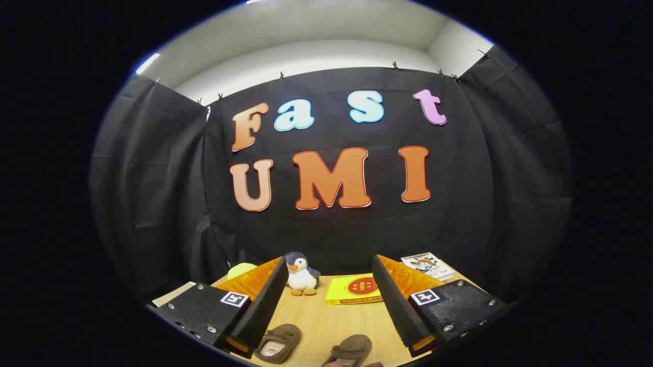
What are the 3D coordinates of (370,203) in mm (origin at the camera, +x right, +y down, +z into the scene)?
(183, 69, 773)

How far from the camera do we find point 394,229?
755 millimetres

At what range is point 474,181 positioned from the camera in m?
0.664

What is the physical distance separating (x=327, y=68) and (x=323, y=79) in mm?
169

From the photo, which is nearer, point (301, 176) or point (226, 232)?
point (301, 176)

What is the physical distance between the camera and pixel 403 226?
0.747 meters

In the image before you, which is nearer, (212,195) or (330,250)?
(330,250)

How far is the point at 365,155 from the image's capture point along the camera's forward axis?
770mm

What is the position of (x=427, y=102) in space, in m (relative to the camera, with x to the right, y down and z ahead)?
(0.547, -0.577, 0.712)

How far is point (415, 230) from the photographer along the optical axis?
73.6 centimetres

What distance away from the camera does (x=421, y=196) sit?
734 millimetres

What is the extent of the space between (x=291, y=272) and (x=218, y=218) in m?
0.708

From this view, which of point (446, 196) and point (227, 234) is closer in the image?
point (446, 196)

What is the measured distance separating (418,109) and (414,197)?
545 millimetres

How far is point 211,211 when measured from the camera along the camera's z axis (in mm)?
919

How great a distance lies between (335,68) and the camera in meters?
0.817

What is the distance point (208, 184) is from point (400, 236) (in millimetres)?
1232
